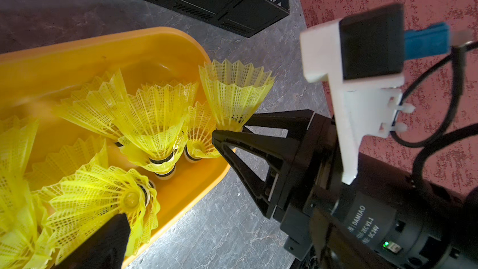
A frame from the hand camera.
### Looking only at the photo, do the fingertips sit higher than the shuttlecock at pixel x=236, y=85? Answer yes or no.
No.

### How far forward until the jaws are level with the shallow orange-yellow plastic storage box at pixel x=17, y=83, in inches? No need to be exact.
Around 3 inches.

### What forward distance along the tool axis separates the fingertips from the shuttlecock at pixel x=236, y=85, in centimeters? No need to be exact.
Around 8 centimeters.

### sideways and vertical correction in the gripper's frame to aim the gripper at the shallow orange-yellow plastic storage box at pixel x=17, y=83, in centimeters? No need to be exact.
15 centimeters to the left and 4 centimeters up.

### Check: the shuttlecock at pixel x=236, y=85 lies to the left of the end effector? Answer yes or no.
No.

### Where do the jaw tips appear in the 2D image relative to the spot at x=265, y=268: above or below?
Above.

